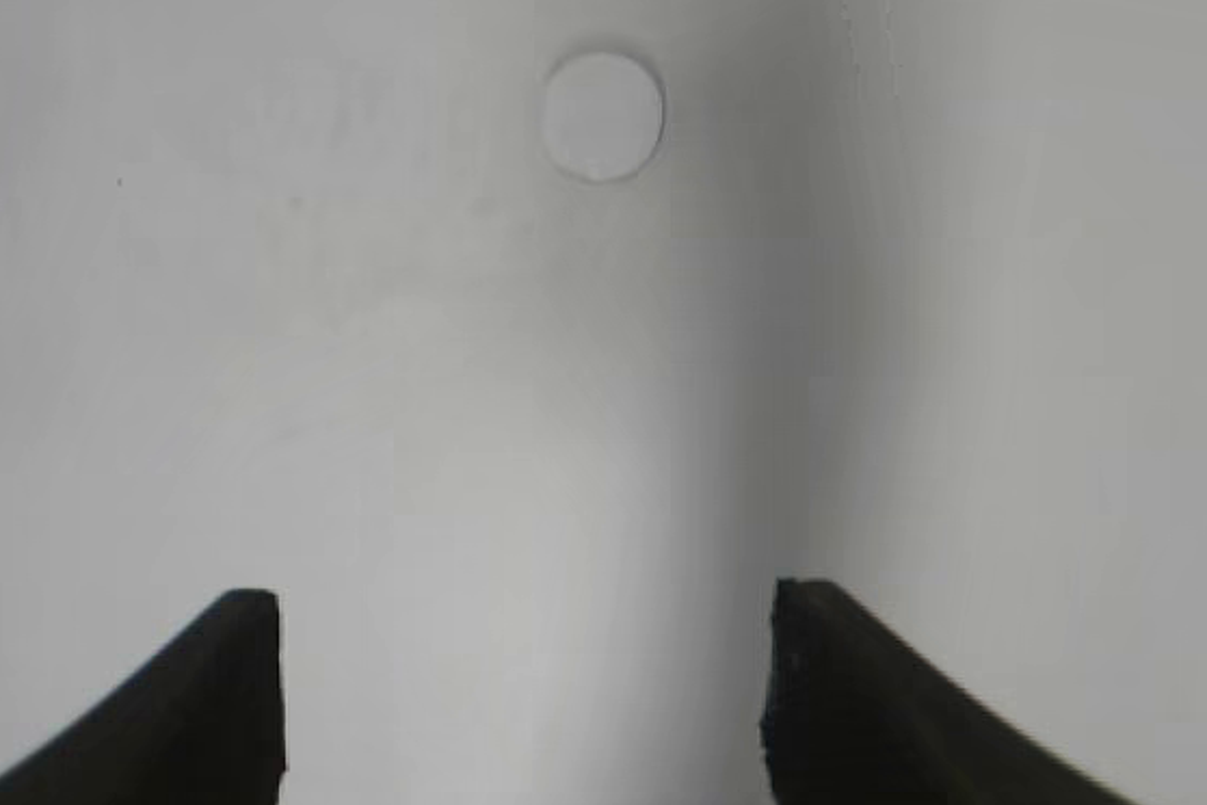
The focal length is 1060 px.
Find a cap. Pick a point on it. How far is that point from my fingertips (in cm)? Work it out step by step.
Where the fingertips would meet: at (527, 663), depth ≈ 12.1 cm
Cap: at (602, 115), depth ≈ 33.6 cm
Ahead = object depth - fingertip depth = 33.6 - 12.1 = 21.5 cm
Right of the fingertips ≈ 2.2 cm
Down from the fingertips ≈ -12.8 cm
Distance = √(ahead² + right² + down²) = √(21.5² + 2.2² + (-12.8)²) = 25.1 cm
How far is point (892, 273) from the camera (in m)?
0.331
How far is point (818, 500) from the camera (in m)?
0.341
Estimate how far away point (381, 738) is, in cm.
36.7
